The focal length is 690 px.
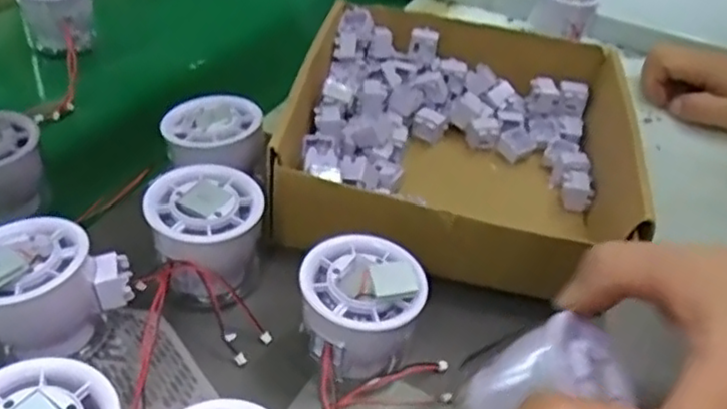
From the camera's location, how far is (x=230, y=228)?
1.123 ft

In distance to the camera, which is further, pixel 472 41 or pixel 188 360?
pixel 472 41

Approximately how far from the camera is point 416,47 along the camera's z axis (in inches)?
19.66

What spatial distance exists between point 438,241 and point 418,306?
6.3 cm

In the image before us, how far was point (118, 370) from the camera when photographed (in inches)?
12.92

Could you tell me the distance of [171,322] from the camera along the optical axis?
35.2 centimetres

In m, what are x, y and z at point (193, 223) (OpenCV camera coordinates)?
(-0.082, 0.009, 0.336)

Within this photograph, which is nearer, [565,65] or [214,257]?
[214,257]

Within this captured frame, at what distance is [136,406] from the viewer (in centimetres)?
30.8

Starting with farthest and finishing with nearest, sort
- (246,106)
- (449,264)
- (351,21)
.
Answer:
(351,21)
(246,106)
(449,264)

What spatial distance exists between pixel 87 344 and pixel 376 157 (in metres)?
0.206

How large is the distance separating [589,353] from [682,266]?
2.00 inches

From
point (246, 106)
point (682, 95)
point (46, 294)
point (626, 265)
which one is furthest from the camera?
point (682, 95)

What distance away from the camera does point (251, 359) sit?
0.341m

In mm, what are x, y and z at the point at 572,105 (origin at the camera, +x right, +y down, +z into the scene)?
(151, -71, 501)

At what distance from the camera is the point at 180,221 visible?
0.336m

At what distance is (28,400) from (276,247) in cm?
17.3

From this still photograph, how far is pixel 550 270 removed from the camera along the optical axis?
0.365 m

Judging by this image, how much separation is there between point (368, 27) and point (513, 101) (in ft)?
0.388

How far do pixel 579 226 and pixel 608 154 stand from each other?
4.8 centimetres

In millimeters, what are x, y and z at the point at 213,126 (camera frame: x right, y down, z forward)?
(-86, -45, 398)

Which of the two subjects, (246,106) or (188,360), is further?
(246,106)

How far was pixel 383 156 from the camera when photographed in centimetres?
44.8
